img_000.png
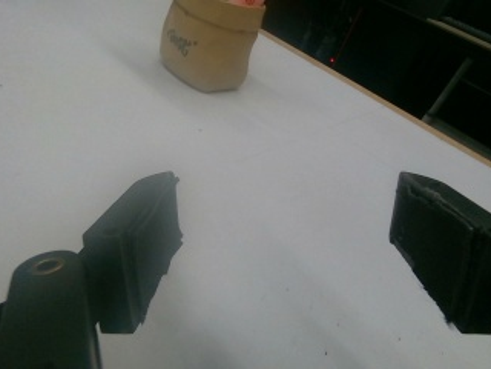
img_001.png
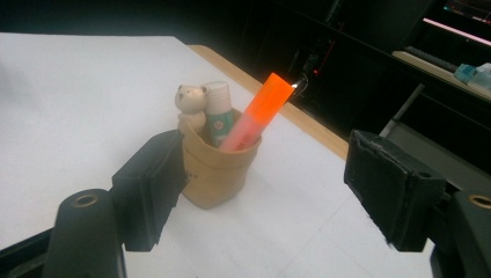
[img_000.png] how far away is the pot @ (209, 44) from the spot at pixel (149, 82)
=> about 60 millimetres
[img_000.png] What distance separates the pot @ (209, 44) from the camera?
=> about 270 millimetres
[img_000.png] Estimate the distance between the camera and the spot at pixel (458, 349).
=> about 158 millimetres
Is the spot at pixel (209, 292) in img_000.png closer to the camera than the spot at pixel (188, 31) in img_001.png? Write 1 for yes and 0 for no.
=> 1
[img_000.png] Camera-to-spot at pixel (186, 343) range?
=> about 125 millimetres
